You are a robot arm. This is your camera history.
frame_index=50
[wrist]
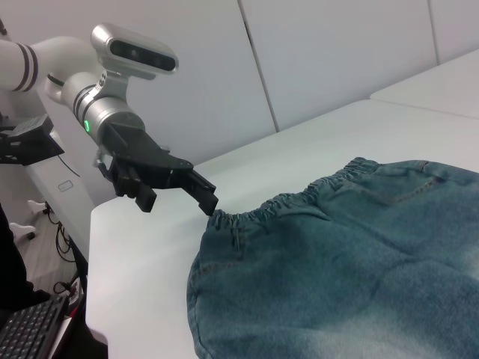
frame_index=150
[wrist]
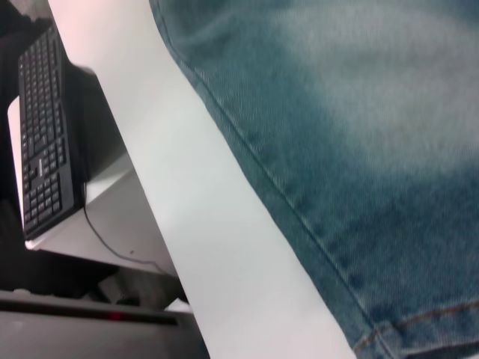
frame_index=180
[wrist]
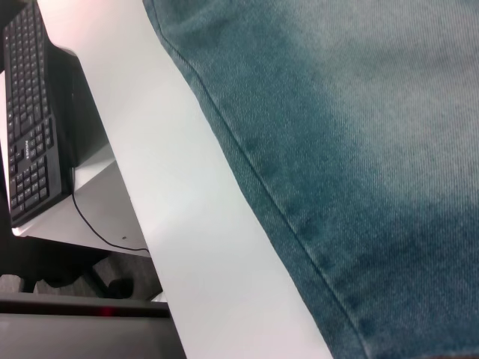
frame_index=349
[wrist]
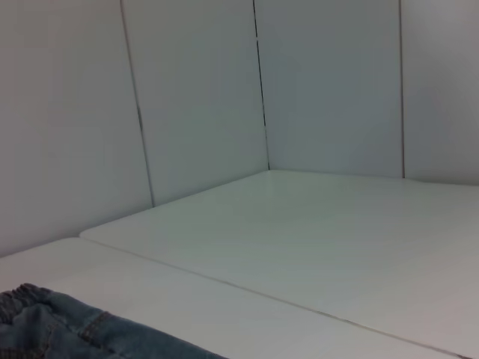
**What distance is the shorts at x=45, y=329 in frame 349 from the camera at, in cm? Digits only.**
45.7

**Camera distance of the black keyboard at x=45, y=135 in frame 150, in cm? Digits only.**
83.7

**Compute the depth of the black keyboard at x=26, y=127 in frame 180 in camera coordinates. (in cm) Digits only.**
79.4

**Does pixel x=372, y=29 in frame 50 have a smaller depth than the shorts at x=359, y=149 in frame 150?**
No.

